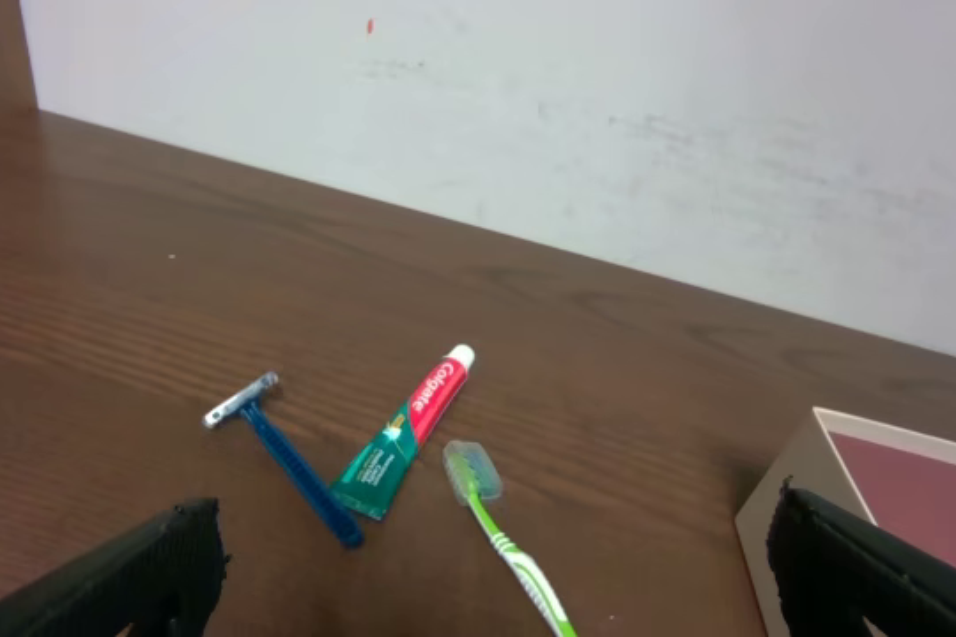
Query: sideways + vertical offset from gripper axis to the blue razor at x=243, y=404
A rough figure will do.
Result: The alignment correction needed for the blue razor at x=243, y=404 in gripper coordinates is 136 millimetres to the left and 113 millimetres down.
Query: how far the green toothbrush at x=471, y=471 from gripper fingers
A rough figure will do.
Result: Around 226 millimetres to the green toothbrush at x=471, y=471.
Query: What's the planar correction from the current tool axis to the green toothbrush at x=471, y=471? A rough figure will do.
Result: You'd move 7 millimetres to the left and 142 millimetres down.
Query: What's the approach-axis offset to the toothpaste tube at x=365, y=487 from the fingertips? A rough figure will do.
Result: Estimated 153 millimetres.
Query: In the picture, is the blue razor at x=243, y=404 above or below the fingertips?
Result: The blue razor at x=243, y=404 appears above the fingertips in the picture.
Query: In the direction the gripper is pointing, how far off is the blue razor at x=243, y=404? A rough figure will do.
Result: 197 millimetres in the pointing direction.
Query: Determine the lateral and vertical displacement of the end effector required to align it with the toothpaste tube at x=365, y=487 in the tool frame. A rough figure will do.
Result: The sideways and vertical offset from the gripper's axis to the toothpaste tube at x=365, y=487 is 61 millimetres to the left and 133 millimetres down.
